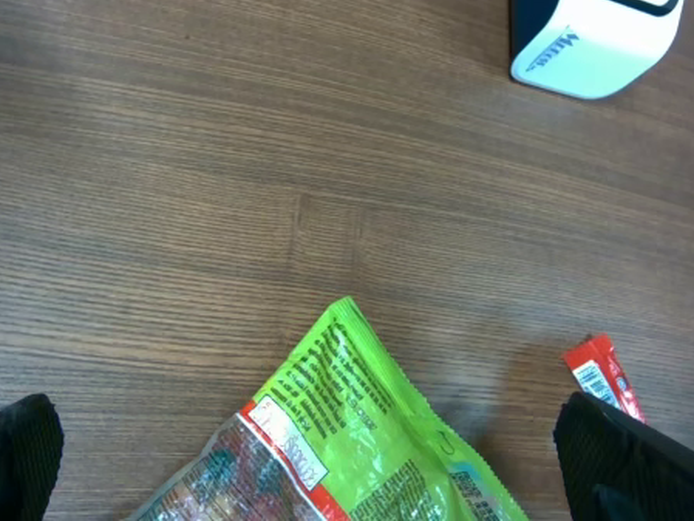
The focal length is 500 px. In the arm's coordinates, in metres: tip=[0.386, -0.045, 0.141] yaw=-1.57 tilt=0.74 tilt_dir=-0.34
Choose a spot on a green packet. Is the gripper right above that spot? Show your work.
Green packet: pixel (336, 450)
Spot straight below the gripper: (213, 386)
Offset right in the picture ≈ 0.054 m
Offset up in the picture ≈ -0.027 m
Picture right, in the arm's axes = (cos(yaw), sin(yaw)) = (cos(-1.57), sin(-1.57)) = (0.001, -1.000)
Picture up, in the arm's axes = (-sin(yaw), cos(yaw)) = (1.000, 0.001)
Move = offset right × picture right + offset up × picture up = 0.054 × (0.001, -1.000) + (-0.027) × (1.000, 0.001) = (-0.027, -0.054) m
Goal = tip + move = (0.386, -0.045) + (-0.027, -0.054) = (0.359, -0.099) m
Length of the move = √((-0.027)² + (-0.054)²) = 0.060 m
Lined up (within 0.02 m)? 0.060 ≥ 0.02, so no
